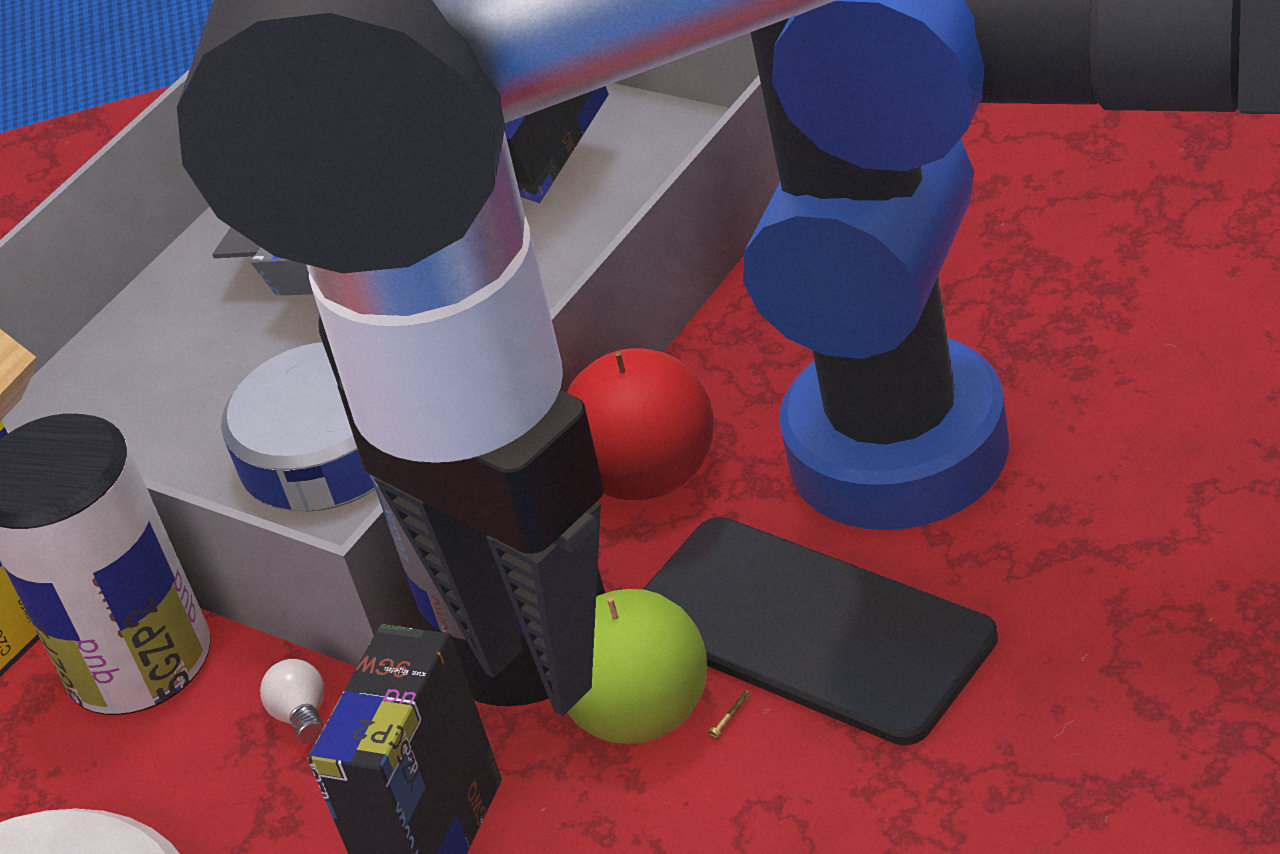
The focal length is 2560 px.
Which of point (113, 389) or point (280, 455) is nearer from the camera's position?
point (280, 455)

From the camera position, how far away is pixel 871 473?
1.07 metres

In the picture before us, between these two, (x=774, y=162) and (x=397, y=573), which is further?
(x=774, y=162)

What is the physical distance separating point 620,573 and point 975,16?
0.32m

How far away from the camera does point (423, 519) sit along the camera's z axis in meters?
0.83

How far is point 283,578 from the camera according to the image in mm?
1072

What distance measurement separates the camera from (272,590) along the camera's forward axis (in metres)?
1.08

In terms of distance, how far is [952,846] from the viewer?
0.96 meters

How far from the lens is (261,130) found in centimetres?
67.4

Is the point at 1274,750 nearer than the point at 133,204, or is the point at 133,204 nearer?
the point at 1274,750

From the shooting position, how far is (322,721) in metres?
1.07

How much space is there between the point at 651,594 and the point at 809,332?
0.12 m

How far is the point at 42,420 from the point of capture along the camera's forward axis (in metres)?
1.06

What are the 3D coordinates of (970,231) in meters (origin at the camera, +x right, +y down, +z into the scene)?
(0.158, -0.094, 1.225)

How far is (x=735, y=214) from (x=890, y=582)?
0.25 meters

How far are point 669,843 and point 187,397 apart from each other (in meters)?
0.39

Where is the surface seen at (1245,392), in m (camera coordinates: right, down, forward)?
(0.262, -0.015, 1.109)

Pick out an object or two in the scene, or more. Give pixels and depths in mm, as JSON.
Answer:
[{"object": "box", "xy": [406, 750], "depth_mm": 943}]
